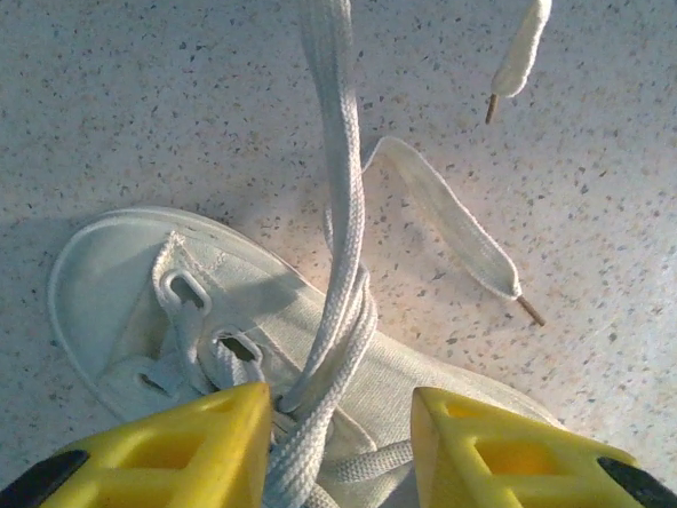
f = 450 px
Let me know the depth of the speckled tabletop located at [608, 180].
215 millimetres.
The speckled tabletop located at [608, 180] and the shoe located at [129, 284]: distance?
222 millimetres.
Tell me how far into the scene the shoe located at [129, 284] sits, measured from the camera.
173 millimetres.
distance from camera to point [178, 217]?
188 millimetres.
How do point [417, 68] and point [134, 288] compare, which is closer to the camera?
Point [134, 288].
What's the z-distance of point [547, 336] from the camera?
211 millimetres.
